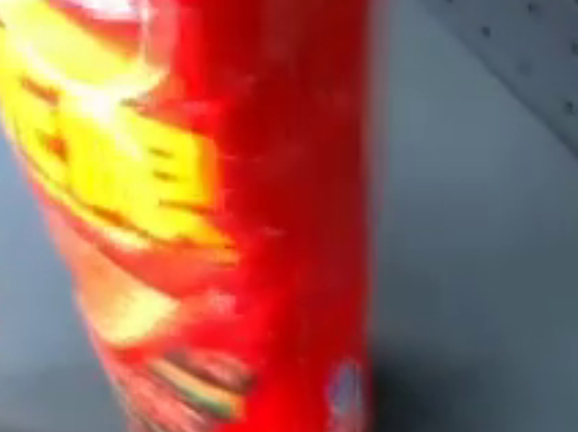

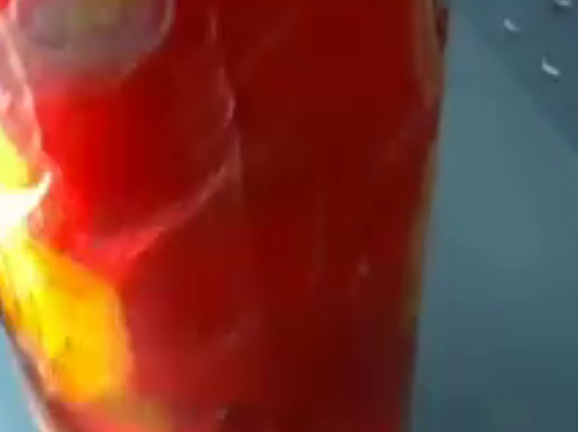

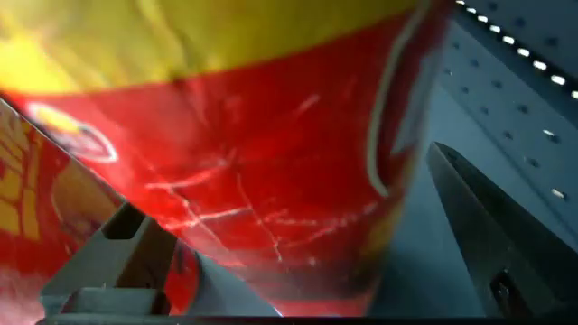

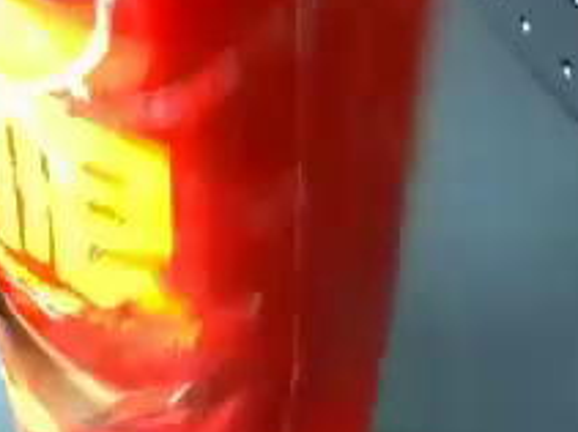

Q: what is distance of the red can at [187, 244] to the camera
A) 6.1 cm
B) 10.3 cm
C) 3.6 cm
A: B) 10.3 cm
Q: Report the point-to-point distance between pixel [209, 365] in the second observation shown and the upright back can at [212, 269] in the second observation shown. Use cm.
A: 1.5 cm
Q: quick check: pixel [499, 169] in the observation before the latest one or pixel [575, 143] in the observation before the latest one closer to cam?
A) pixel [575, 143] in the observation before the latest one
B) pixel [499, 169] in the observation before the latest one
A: A) pixel [575, 143] in the observation before the latest one
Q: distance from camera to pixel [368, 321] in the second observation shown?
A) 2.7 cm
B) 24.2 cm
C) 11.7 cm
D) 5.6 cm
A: C) 11.7 cm
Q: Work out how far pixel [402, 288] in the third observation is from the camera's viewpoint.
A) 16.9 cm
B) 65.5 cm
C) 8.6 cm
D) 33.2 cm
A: A) 16.9 cm
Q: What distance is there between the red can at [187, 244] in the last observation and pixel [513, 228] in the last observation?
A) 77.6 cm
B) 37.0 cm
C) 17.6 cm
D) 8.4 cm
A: C) 17.6 cm
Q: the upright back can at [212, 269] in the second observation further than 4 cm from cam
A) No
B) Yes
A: B) Yes
